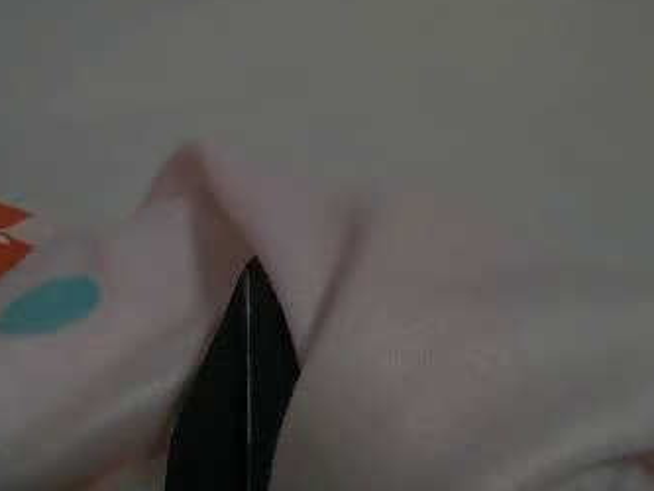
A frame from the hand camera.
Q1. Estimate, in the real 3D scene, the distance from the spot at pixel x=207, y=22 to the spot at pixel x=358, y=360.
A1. About 29.6 inches

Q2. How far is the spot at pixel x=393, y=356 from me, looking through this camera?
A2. About 2.9 inches

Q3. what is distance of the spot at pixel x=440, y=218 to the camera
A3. About 4.0 inches

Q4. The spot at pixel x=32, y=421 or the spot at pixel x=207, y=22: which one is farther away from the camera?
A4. The spot at pixel x=207, y=22

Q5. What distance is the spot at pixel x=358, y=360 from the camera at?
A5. About 2.9 inches

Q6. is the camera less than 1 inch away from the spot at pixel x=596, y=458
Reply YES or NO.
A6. NO

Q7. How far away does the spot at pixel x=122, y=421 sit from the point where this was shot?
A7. About 3.7 inches

